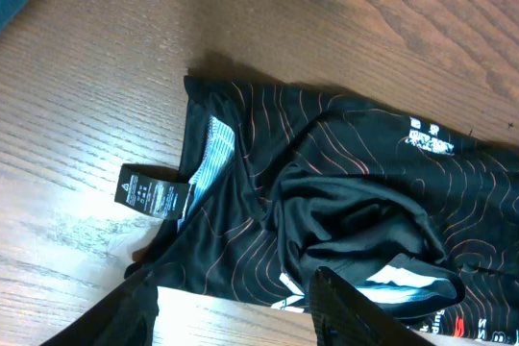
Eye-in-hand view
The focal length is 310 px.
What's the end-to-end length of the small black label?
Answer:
close to 5.1 cm
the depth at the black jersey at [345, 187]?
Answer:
Estimated at 23.8 cm.
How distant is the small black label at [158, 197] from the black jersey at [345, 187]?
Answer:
I'd say 14.0 cm.
